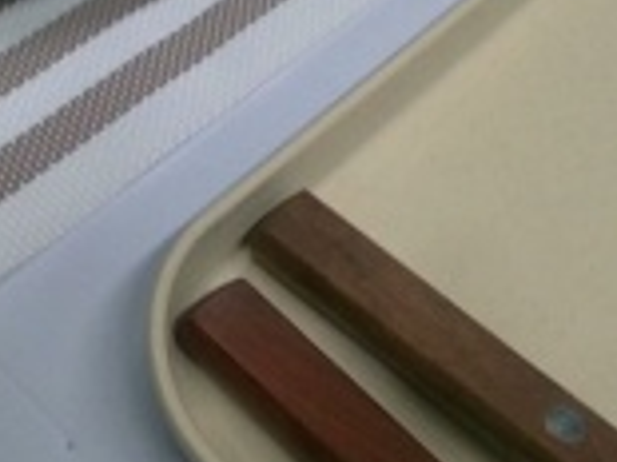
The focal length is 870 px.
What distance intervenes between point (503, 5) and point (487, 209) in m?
0.059

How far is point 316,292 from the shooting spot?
0.532ft

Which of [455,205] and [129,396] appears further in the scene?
[455,205]

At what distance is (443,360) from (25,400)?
0.072 m

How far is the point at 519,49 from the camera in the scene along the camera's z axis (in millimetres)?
220

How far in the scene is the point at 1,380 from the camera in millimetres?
150

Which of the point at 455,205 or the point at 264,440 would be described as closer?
the point at 264,440

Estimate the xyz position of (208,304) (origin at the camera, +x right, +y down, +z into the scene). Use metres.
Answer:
(-0.018, 0.013, 0.151)

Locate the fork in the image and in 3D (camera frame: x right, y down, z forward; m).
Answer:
(531, 412), at (0.035, 0.029, 0.150)

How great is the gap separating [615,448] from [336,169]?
74 mm

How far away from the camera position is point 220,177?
0.184 metres

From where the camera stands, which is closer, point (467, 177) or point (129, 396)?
point (129, 396)

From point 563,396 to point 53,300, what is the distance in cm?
9.1

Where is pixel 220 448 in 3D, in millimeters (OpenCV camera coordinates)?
(-15, 36, 147)

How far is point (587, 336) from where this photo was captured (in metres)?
0.178

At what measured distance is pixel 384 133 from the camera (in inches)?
7.74

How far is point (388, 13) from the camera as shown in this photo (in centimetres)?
22.3

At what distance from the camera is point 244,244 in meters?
0.168
